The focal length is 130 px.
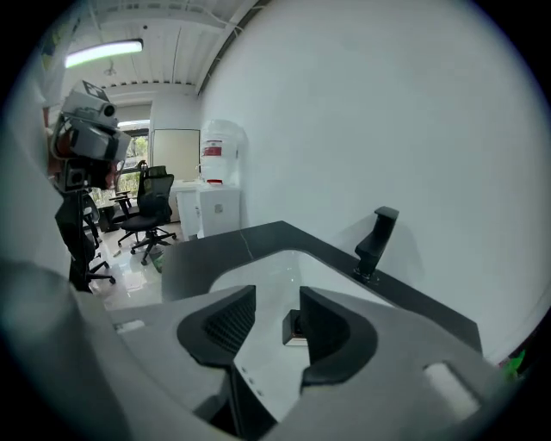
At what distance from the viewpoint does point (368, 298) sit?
0.237 m

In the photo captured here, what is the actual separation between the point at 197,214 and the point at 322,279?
36.58 inches

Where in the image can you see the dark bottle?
(295, 328)

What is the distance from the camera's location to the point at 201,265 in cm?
30.6

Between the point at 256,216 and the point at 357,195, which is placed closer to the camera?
the point at 357,195

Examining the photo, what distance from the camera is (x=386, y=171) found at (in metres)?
0.267

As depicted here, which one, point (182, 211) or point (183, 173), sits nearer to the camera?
point (182, 211)

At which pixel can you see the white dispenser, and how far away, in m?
[219,152], 0.773 m

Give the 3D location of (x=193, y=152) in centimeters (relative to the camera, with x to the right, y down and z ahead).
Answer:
(-177.7, -145.7, 229.4)

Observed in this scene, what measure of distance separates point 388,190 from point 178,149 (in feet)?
10.794

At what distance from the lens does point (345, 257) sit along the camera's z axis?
14.10 inches

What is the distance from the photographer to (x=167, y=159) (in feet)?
6.769

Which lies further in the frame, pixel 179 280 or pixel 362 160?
pixel 362 160

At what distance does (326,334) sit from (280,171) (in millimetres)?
602

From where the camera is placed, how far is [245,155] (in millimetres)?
812

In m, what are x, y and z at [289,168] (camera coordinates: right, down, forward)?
(0.055, -0.226, 0.538)

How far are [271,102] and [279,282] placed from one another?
2.710 ft

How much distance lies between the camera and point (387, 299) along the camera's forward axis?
0.696 ft

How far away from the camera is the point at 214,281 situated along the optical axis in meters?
0.265
